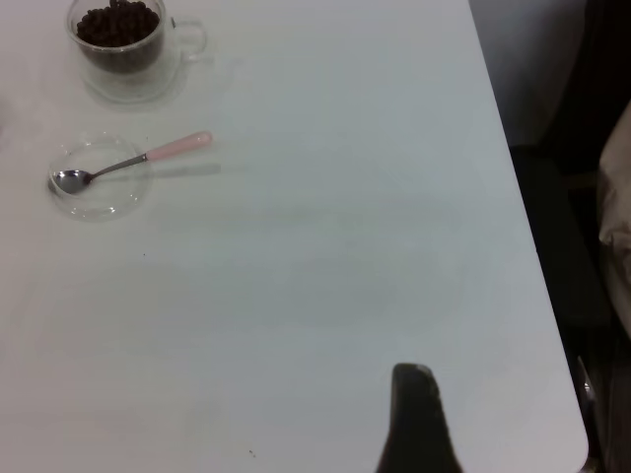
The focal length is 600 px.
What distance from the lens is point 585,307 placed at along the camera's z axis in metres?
0.718

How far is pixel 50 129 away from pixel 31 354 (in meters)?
0.222

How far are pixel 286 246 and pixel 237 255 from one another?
0.142 feet

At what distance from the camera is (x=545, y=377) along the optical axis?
18.68 inches

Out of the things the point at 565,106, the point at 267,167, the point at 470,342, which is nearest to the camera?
the point at 470,342

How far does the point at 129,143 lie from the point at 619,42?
0.619 metres

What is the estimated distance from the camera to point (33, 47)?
0.621 metres

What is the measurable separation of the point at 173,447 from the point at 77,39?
0.355 metres

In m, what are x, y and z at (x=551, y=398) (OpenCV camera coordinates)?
(0.186, 0.121, 0.467)

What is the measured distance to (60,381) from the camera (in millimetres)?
458

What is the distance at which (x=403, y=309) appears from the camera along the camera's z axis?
0.497 meters

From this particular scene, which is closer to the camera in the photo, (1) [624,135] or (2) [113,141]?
(2) [113,141]

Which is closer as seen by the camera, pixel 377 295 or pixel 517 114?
pixel 377 295

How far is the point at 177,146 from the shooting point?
21.88 inches

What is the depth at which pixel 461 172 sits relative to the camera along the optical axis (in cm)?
56.6

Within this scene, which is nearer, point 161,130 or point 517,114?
point 161,130

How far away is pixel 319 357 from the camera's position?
0.475 metres

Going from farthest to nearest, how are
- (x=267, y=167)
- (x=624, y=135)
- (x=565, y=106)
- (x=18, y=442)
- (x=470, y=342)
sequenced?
(x=565, y=106) → (x=624, y=135) → (x=267, y=167) → (x=470, y=342) → (x=18, y=442)

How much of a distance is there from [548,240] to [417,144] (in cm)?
29.0

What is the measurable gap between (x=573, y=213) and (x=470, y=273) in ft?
1.226

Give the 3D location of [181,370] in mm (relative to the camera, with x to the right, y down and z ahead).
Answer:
(-99, 99, 465)

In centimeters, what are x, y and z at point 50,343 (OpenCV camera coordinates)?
(-20.2, 8.0, 47.2)

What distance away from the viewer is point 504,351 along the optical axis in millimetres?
484
